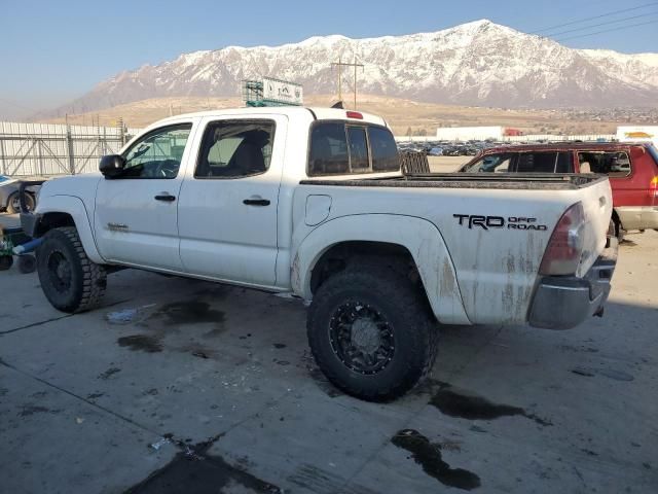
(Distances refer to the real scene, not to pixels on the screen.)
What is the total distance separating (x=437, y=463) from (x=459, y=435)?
341 millimetres

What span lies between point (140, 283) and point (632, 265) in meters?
6.88

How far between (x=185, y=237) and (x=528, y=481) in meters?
3.10

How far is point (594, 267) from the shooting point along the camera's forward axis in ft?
11.8

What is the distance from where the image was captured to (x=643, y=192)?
26.9ft

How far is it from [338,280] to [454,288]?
81 cm

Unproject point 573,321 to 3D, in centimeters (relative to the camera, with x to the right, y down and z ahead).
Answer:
(136, 42, 305)

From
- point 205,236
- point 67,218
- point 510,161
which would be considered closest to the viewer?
point 205,236

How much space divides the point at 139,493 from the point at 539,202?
8.49ft

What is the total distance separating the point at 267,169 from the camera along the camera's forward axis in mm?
4082

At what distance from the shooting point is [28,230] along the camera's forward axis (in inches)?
233

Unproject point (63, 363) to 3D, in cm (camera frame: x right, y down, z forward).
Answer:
(-211, 93, 434)

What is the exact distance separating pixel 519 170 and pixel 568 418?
6.52 meters

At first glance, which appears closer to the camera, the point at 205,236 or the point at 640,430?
the point at 640,430

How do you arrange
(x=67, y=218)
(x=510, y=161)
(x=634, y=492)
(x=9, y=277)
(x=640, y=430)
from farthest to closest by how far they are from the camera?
(x=510, y=161), (x=9, y=277), (x=67, y=218), (x=640, y=430), (x=634, y=492)

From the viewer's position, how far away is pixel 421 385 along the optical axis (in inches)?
154

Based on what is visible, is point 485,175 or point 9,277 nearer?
point 485,175

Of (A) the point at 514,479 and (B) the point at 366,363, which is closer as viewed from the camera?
(A) the point at 514,479

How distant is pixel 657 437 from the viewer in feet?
10.8

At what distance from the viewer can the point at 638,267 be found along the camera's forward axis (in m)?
7.80

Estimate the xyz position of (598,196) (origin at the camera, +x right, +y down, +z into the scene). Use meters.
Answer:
(1.75, -0.33, 3.54)

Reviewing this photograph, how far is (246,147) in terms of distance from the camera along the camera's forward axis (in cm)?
432

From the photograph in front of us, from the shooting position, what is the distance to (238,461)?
305 cm
